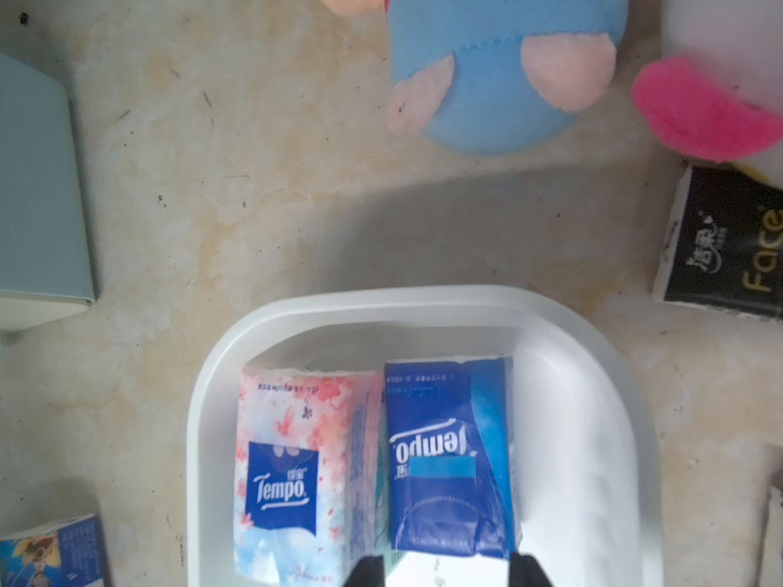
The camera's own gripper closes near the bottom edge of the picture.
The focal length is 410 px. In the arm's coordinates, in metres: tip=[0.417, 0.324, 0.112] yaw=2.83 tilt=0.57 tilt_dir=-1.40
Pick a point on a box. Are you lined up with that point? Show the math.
Box: at (53, 561)
Spot straight below the gripper: (476, 500)
Offset right in the image ≈ -0.241 m
Offset up in the image ≈ -0.055 m
Image right, in the arm's axes = (cos(yaw), sin(yaw)) = (cos(2.83), sin(2.83)) = (-0.952, 0.307)
Image up, in the arm's axes = (-sin(yaw), cos(yaw)) = (-0.307, -0.952)
Move = offset right · image right + offset up · image up = -0.241 · (-0.952, 0.307) + (-0.055) · (-0.307, -0.952) = (0.246, -0.022) m
New position = tip + move = (0.417, 0.324) + (0.246, -0.022) = (0.663, 0.302) m
Length of the move = √(0.246² + (-0.022)²) = 0.247 m
Lined up (within 0.02 m)? 0.247 ≥ 0.02, so no
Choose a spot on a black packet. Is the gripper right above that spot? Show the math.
Black packet: at (773, 255)
Spot straight below the gripper: (476, 500)
Offset right in the image ≈ 0.100 m
Offset up in the image ≈ 0.082 m
Image right, in the arm's axes = (cos(yaw), sin(yaw)) = (cos(2.83), sin(2.83)) = (-0.952, 0.307)
Image up, in the arm's axes = (-sin(yaw), cos(yaw)) = (-0.307, -0.952)
Move = offset right · image right + offset up · image up = 0.100 · (-0.952, 0.307) + 0.082 · (-0.307, -0.952) = (-0.120, -0.047) m
New position = tip + move = (0.417, 0.324) + (-0.120, -0.047) = (0.297, 0.277) m
Length of the move = √((-0.120)² + (-0.047)²) = 0.129 m
Lined up (within 0.02 m)? 0.129 ≥ 0.02, so no
